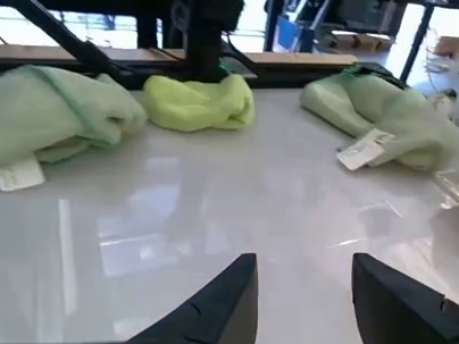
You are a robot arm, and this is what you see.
Question: Where should a robot be, left or right of the light green towel located at x=46, y=112, to push it away from the side edge of the picture it's nearest?
Answer: Left.

Question: If something struck the light green towel located at x=46, y=112 on its right as seen in the photo, would the light green towel located at x=46, y=112 move toward the edge or the middle of the frame?
Answer: The edge.

